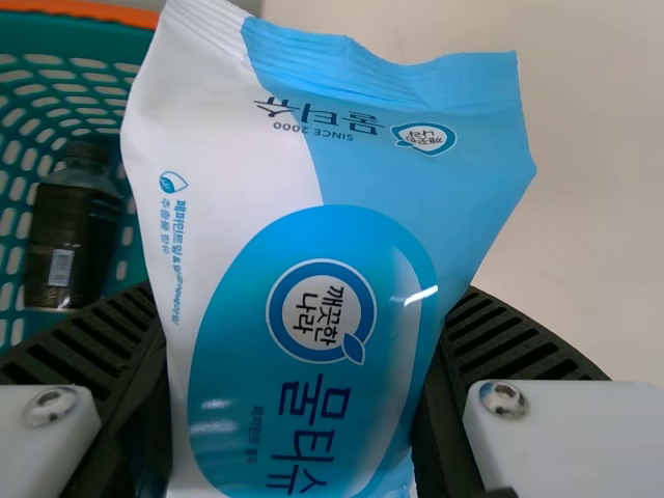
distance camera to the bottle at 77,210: 0.373m
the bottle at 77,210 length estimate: 0.176m
